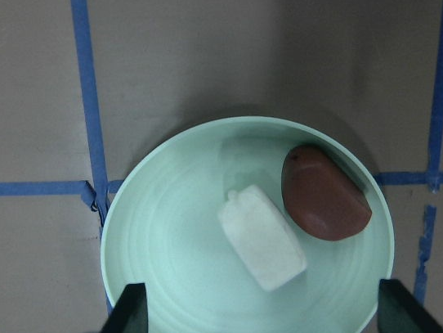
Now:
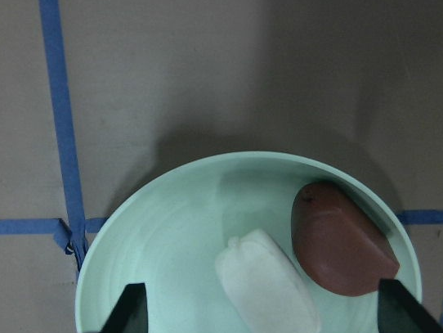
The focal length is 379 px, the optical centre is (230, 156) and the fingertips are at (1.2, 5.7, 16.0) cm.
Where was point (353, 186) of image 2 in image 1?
[334, 148]
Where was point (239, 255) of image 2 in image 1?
[237, 204]
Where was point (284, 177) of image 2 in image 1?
[276, 140]
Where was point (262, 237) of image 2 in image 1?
[256, 189]
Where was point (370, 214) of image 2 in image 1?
[349, 173]
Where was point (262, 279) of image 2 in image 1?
[256, 222]
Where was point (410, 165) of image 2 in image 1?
[384, 132]
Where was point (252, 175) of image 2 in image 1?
[248, 140]
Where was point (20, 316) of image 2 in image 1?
[52, 267]
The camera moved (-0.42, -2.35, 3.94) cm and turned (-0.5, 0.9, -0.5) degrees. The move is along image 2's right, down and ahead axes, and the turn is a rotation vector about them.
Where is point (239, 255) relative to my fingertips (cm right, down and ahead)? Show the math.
Same point in image 1: (237, 204)
Lens distortion: small
Corrected for the turn = (237, 204) rotated by (0.5, -0.9, 0.5) degrees = (231, 201)
Disparity in y = 201 − 255 = -54 px
Pixels from centre = 201 − 156 = 45 px
Depth = (focal length × move down − pixels from centre × move ahead) / disparity = (379 × (-2.35) − 45 × 3.94) / (-54) = (-890.65 − 177.3) / (-54) = -1067.95 / (-54) = 19.8 cm
Right of the camera = (x − centre x) × depth / focal length = (239 − 230) × 19.8 / 379 = 0.5 cm
Down from the camera = (y − centre y) × depth / focal length = (255 − 156) × 19.8 / 379 = 5.2 cm
Offset = (right, down, depth) − fingertips = (0.5, 5.2, 19.8) − (1.2, 5.7, 16.0) = (-0.7, -0.5, 3.8) cm
Would closing now pinch that exact spot? no
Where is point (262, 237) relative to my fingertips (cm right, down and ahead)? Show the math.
Same point in image 1: (256, 189)
Lens distortion: small
Corrected for the turn = (256, 189) rotated by (0.5, -0.9, 0.5) degrees = (250, 186)
Disparity in y = 186 − 237 = -51 px
Pixels from centre = 186 − 156 = 30 px
Depth = (focal length × move down − pixels from centre × move ahead) / disparity = (379 × (-2.35) − 30 × 3.94) / (-51) = (-890.65 − 118.2) / (-51) = -1008.85 / (-51) = 19.8 cm
Right of the camera = (x − centre x) × depth / focal length = (262 − 230) × 19.8 / 379 = 1.7 cm
Down from the camera = (y − centre y) × depth / focal length = (237 − 156) × 19.8 / 379 = 4.2 cm
Offset = (right, down, depth) − fingertips = (1.7, 4.2, 19.8) − (1.2, 5.7, 16.0) = (0.5, -1.5, 3.8) cm
Would closing now pinch that exact spot? no
